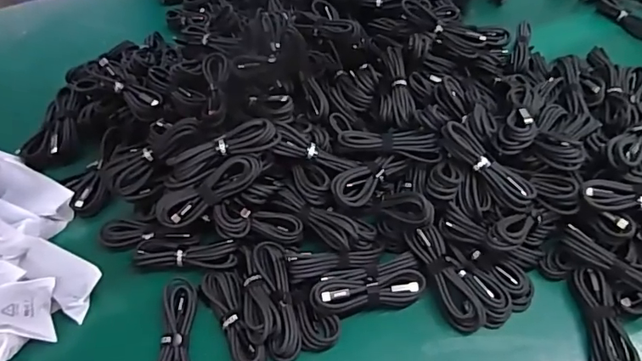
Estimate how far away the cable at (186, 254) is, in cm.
49.2
